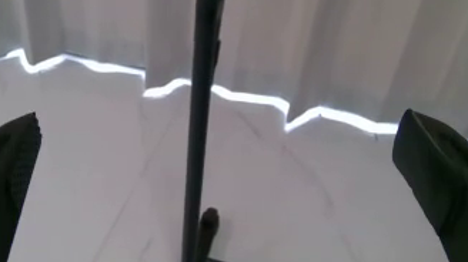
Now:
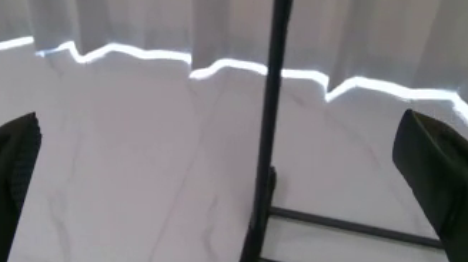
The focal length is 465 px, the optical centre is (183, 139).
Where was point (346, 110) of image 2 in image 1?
[306, 144]
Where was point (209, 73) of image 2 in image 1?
[164, 92]
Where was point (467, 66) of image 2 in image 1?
[438, 103]
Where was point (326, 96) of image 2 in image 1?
[285, 126]
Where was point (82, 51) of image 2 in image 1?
[32, 61]
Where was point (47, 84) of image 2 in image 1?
out of view
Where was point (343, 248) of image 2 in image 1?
out of view
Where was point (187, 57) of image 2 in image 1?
[142, 74]
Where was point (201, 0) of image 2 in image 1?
[156, 15]
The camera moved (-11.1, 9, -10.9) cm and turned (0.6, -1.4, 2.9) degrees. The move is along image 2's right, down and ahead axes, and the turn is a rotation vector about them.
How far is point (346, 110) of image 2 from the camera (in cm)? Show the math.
Match in image 1: (306, 144)
Lens distortion: small
Without the rotation = (306, 144) rotated by (-0.6, 1.4, -2.9) degrees = (318, 142)
Disparity in y = 142 − 110 = 32 px
Pixels from centre = 142 − 139 = 3 px
Depth = (focal length × move down − pixels from centre × move ahead) ÷ disparity = (465 × 9 − 3 × (-10.9)) ÷ 32 = (4185 − (-32.7)) ÷ 32 = 4217.7 ÷ 32 = 131.8 cm
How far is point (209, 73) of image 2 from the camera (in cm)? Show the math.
Match in image 1: (164, 92)
Lens distortion: small
Without the rotation = (164, 92) rotated by (-0.6, 1.4, -2.9) degrees = (173, 98)
Disparity in x = 173 − 209 = -36 px
Pixels from centre = 173 − 183 = -10 px
Depth = (focal length × move right − pixels from centre × move ahead) ÷ disparity = (465 × (-11.1) − (-10) × (-10.9)) ÷ (-36) = (-5161.5 − 109) ÷ (-36) = -5270.5 ÷ (-36) = 146.4 cm
